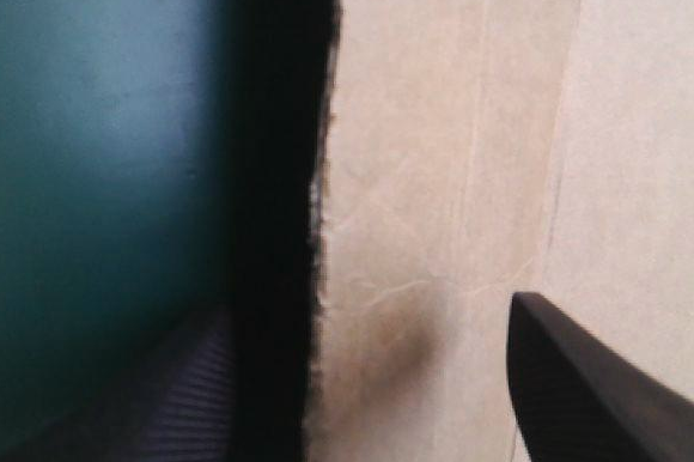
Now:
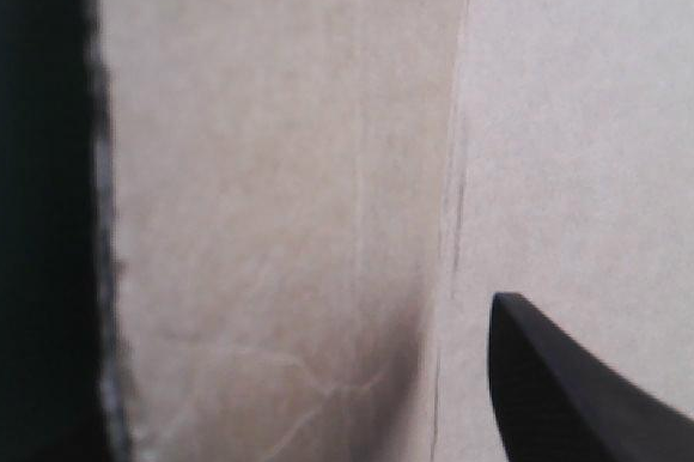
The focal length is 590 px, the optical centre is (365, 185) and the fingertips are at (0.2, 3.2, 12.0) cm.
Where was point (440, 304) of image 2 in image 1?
[536, 274]
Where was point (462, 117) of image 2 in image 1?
[565, 118]
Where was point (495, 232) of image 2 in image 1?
[581, 220]
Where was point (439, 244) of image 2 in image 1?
[539, 221]
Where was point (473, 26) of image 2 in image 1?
[579, 45]
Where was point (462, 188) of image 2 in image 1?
[560, 178]
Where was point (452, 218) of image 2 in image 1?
[551, 202]
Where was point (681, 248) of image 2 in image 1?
out of view
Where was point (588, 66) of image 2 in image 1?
[659, 88]
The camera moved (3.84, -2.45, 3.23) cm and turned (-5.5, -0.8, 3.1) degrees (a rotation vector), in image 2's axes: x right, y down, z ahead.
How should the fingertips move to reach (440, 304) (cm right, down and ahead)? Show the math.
Match in image 1: (536, 274)
Lens distortion: small
With the camera's turn undone = (536, 274) rotated by (5.5, 0.8, -3.1) degrees = (546, 207)
Shift in x = 546 - 440 = 106 px
Pixels from centre = 546 - 365 = 181 px
Depth = (focal length * move right - pixels from centre * move ahead) / shift = (590 * 3.84 - 181 * 3.23) / 106 = (2265.6 - 584.63) / 106 = 1680.97 / 106 = 15.9 cm
Right of the camera = (x - centre x) * depth / focal length = (440 - 365) * 15.9 / 590 = 2.0 cm
Down from the camera = (y - centre y) * depth / focal length = (304 - 185) * 15.9 / 590 = 3.2 cm
Offset = (right, down, depth) - fingertips = (2.0, 3.2, 15.9) - (0.2, 3.2, 12.0) = (1.8, 0.0, 3.9) cm
Would closing now pinch that exact spot? no
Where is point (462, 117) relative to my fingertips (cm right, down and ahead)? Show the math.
Match in image 1: (565, 118)
Lens distortion: small
With the camera's turn undone = (565, 118) rotated by (5.5, 0.8, -3.1) degrees = (572, 48)
Shift in x = 572 - 462 = 110 px
Pixels from centre = 572 - 365 = 207 px
Depth = (focal length * move right - pixels from centre * move ahead) / shift = (590 * 3.84 - 207 * 3.23) / 110 = (2265.6 - 668.61) / 110 = 1596.99 / 110 = 14.5 cm
Right of the camera = (x - centre x) * depth / focal length = (462 - 365) * 14.5 / 590 = 2.4 cm
Down from the camera = (y - centre y) * depth / focal length = (117 - 185) * 14.5 / 590 = -1.7 cm
Offset = (right, down, depth) - fingertips = (2.4, -1.7, 14.5) - (0.2, 3.2, 12.0) = (2.2, -4.9, 2.5) cm
Would closing now pinch that exact spot? no
